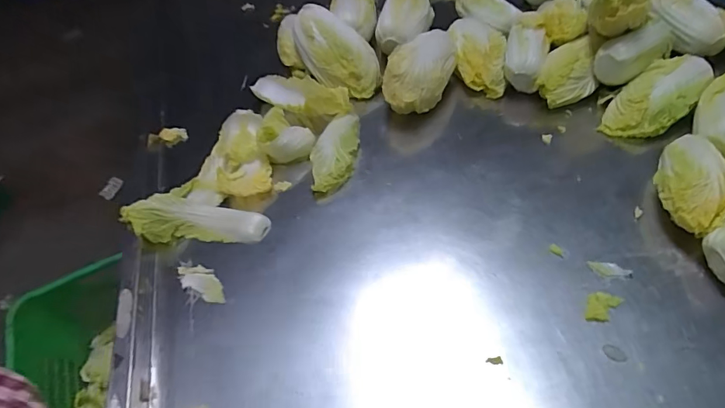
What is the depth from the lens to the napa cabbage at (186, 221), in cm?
58.7
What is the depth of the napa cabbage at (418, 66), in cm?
75.5
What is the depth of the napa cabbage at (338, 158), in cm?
67.7
